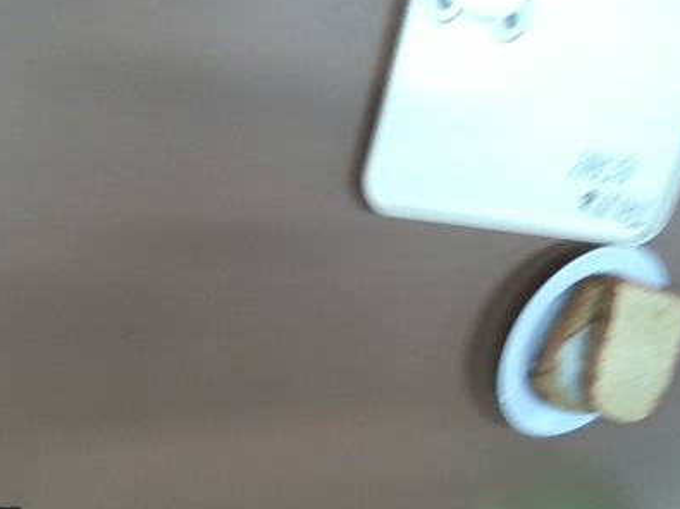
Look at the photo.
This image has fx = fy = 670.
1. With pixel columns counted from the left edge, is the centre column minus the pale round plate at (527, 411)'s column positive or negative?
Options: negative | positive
negative
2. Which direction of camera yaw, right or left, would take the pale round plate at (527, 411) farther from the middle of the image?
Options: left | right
left
